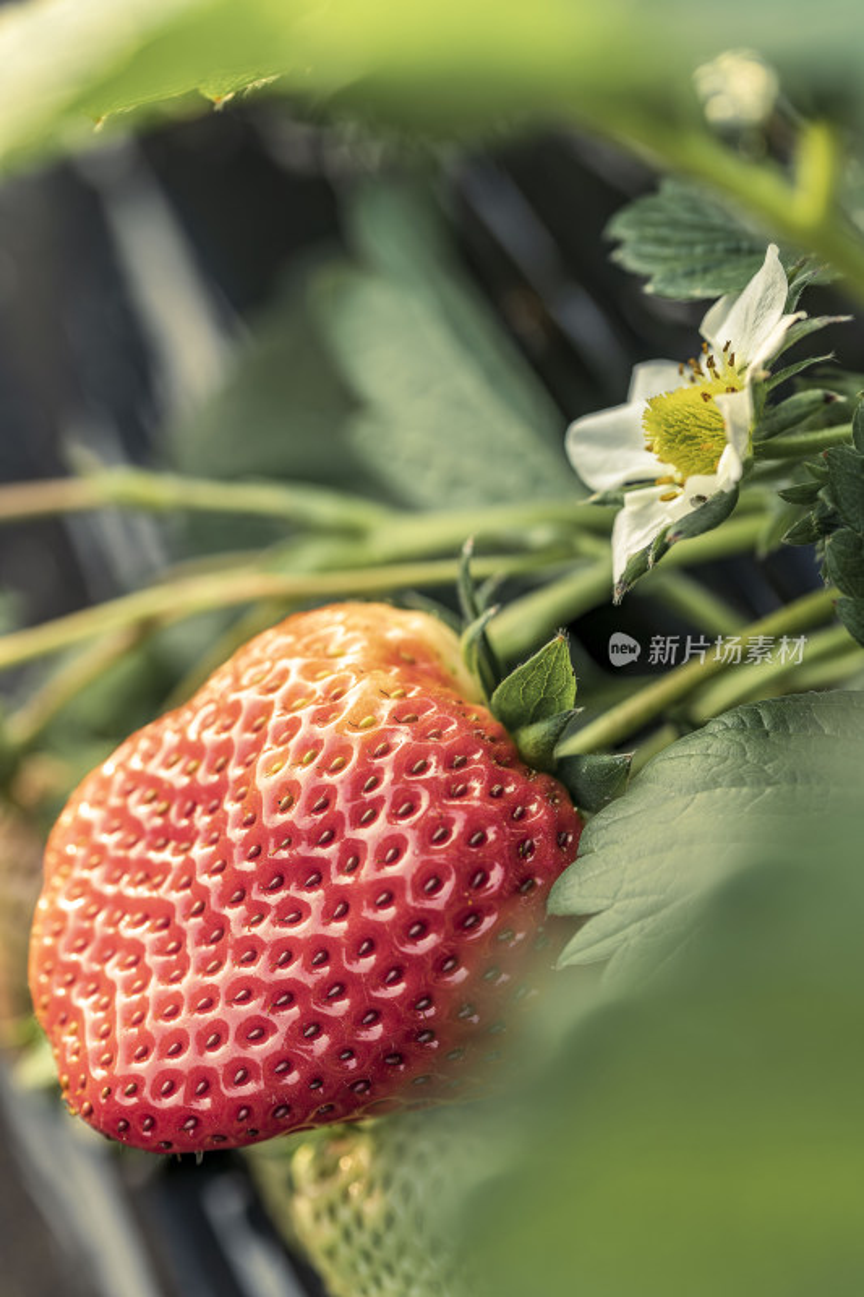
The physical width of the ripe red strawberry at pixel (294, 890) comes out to 0.045 m.
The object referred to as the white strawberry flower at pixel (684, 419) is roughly 0.026 m long.
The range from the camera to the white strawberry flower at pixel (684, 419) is 0.136 m.
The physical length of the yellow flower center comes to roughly 0.011 m.
